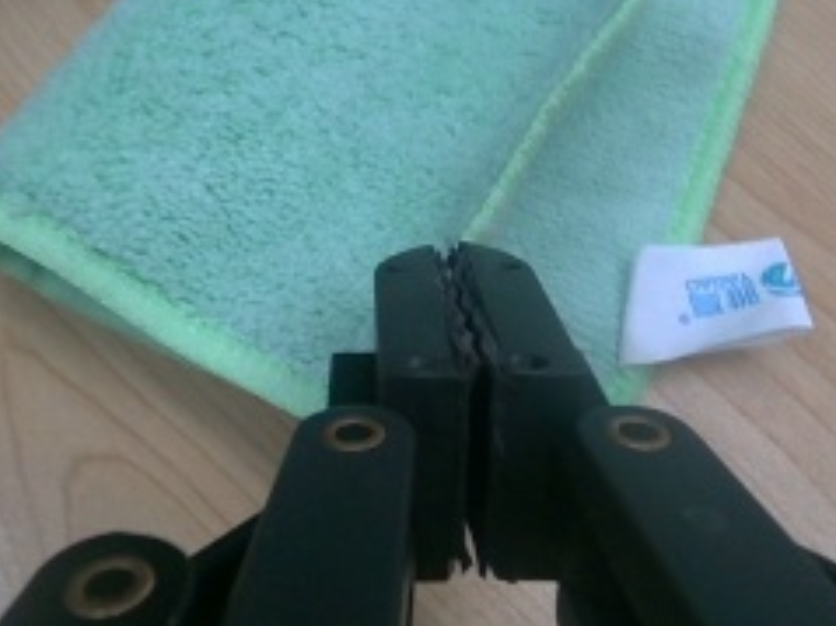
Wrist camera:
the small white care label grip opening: 2.0 cm
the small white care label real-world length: 3.2 cm
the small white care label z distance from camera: 14.6 cm
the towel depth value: 16.9 cm
